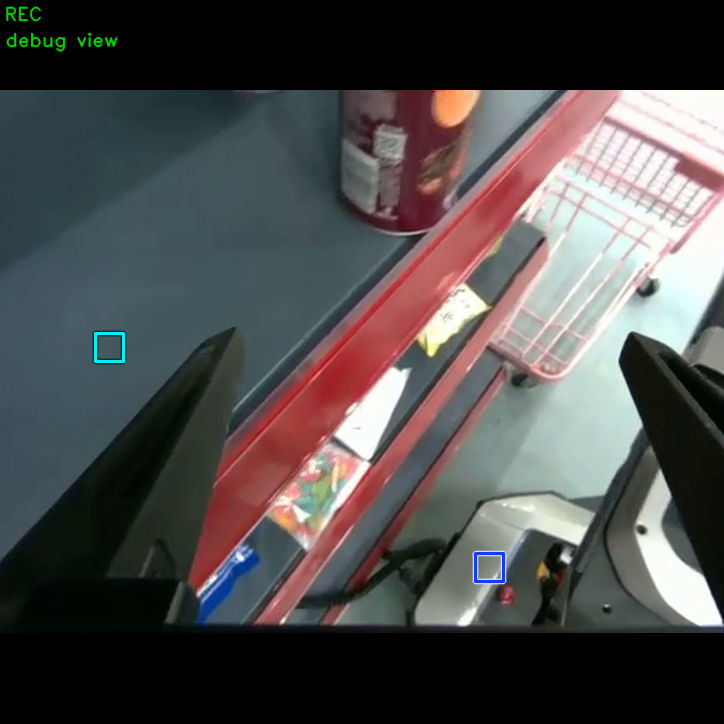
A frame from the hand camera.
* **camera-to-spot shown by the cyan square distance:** 23 cm.
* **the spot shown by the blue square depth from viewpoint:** 89 cm.
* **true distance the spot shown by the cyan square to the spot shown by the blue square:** 84 cm.
